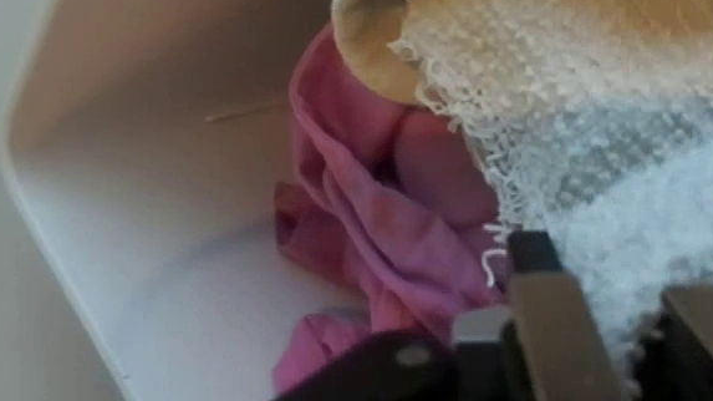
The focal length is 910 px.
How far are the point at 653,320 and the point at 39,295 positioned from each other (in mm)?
383

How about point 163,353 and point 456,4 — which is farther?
point 163,353

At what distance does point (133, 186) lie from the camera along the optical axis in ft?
1.165

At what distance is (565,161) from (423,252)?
0.309ft

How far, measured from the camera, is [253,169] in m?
0.385

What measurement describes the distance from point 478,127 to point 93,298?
0.651 ft

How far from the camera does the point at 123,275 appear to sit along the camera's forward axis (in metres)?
0.336

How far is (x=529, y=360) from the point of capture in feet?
0.377

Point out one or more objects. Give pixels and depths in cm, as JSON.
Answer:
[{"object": "white towel", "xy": [701, 187], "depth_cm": 14.5}, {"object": "pink cloth", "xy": [402, 238], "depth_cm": 25.1}]

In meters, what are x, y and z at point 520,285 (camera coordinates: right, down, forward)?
(0.025, 0.013, 0.140)

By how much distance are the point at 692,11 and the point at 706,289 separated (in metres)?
0.050

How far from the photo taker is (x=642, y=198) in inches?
5.88

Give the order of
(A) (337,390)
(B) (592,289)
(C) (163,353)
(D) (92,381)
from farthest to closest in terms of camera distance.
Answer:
(D) (92,381), (C) (163,353), (B) (592,289), (A) (337,390)

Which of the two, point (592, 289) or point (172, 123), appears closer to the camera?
point (592, 289)

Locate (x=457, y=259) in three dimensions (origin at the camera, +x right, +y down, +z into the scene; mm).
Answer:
(27, 16, 245)

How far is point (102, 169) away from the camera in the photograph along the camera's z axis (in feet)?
1.152

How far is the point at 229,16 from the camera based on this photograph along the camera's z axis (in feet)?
1.125

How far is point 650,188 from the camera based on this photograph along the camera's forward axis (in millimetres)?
150
